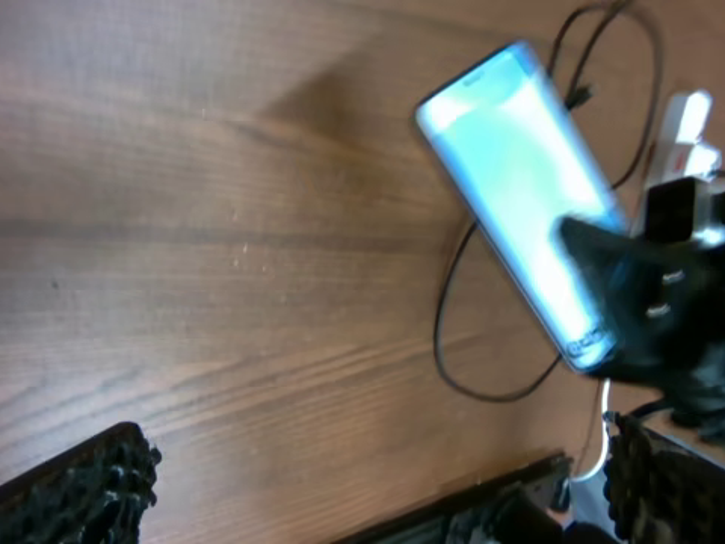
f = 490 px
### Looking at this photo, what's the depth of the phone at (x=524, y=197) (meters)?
0.236 meters

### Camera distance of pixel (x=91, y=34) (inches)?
9.7 inches

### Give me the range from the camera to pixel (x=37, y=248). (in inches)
10.3 inches

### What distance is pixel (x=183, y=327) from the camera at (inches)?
12.6 inches

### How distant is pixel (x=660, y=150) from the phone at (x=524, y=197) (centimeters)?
44.4 centimeters

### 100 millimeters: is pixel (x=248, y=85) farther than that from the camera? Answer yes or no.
Yes

